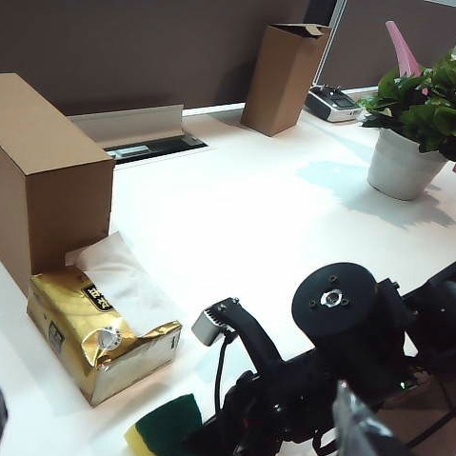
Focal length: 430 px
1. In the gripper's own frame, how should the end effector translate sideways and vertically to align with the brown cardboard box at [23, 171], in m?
Left 0.160 m, then down 0.062 m.
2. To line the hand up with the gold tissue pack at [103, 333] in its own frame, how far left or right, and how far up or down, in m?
Left 0.093 m, then down 0.199 m.
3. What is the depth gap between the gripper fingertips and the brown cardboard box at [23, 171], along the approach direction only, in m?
0.295 m.
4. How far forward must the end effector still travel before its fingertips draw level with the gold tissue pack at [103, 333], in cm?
23.8 cm.
